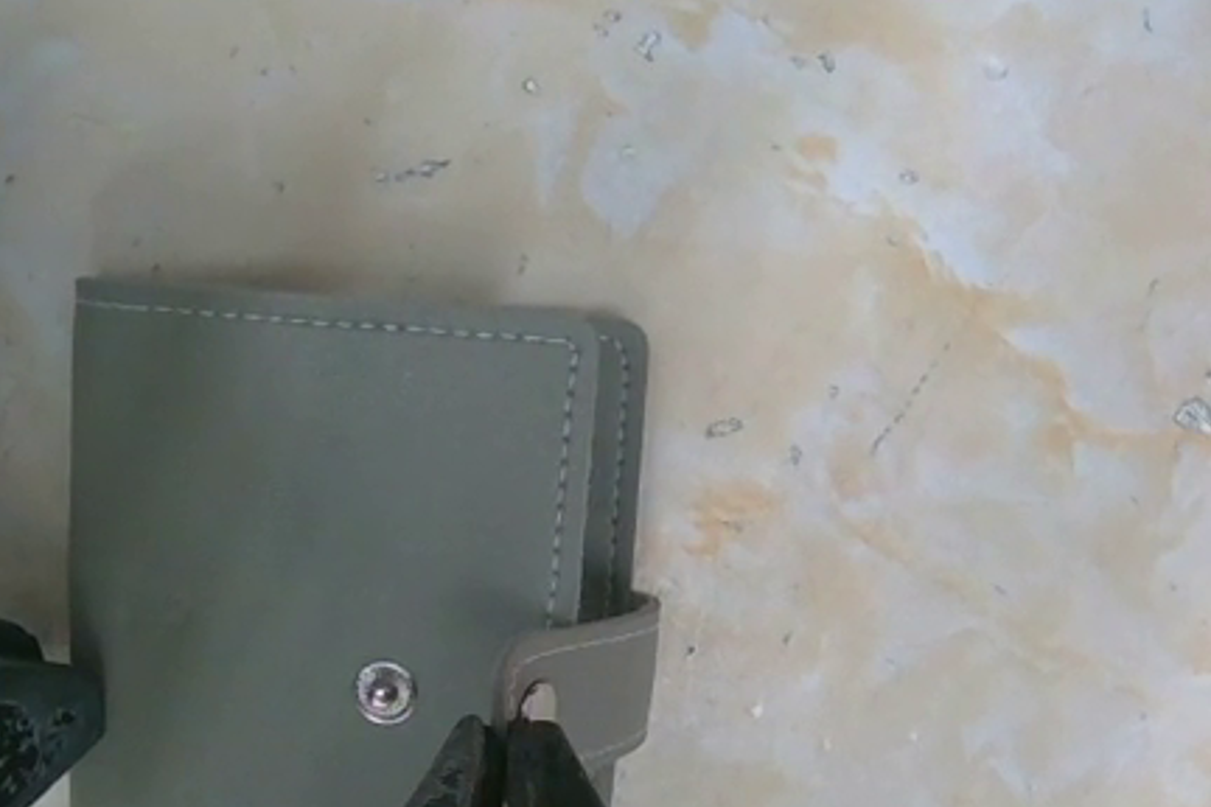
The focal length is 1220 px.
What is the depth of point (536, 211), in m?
0.18
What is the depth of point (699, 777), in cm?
20.5
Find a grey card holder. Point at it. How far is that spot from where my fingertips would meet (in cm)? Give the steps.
Where the fingertips would meet: pixel (512, 738), depth ≈ 14.9 cm
Grey card holder: pixel (357, 463), depth ≈ 16.2 cm
Ahead = object depth - fingertip depth = 16.2 - 14.9 = 1.3 cm
Right of the fingertips ≈ -2.1 cm
Down from the fingertips ≈ -3.5 cm
Straight-line distance = √(ahead² + right² + down²) = √(1.3² + (-2.1)² + (-3.5)²) = 4.3 cm
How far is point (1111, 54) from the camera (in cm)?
19.5
